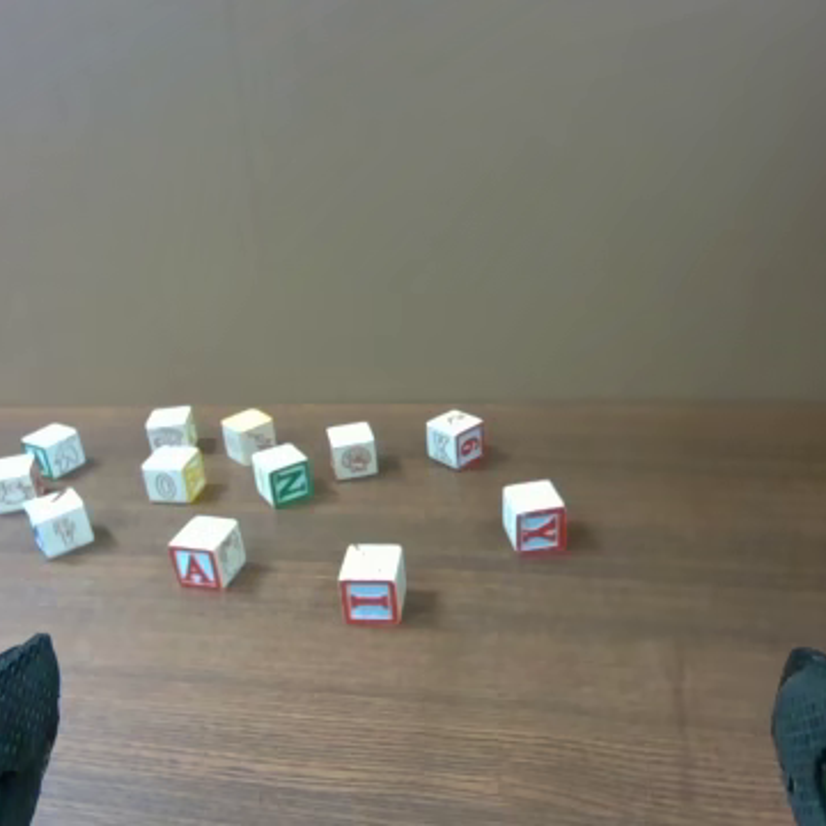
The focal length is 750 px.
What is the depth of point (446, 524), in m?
0.464
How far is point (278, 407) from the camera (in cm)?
65.2
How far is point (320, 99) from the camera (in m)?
0.544
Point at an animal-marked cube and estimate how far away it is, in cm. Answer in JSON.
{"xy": [370, 577], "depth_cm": 37.7}
